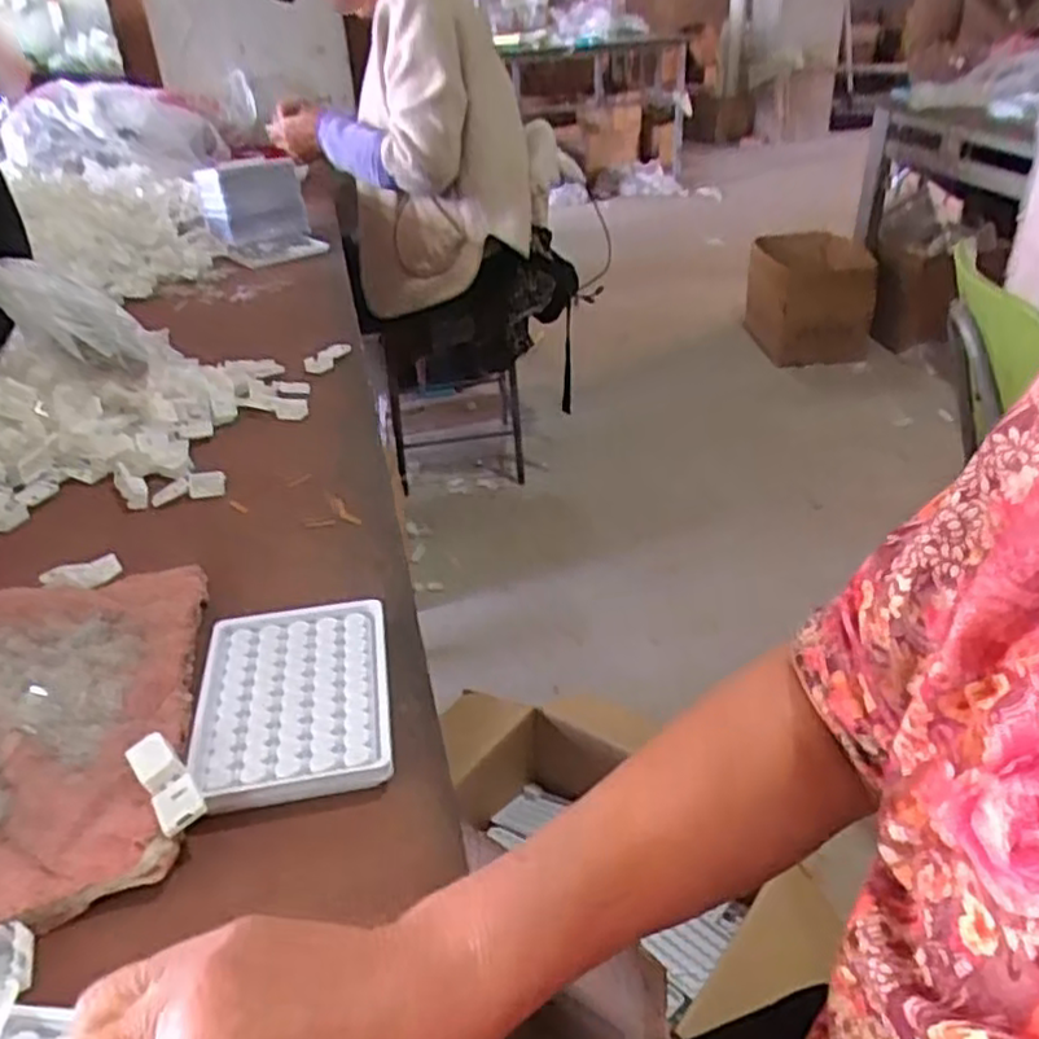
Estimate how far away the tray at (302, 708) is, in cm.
44.3
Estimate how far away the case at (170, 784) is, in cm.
38.4
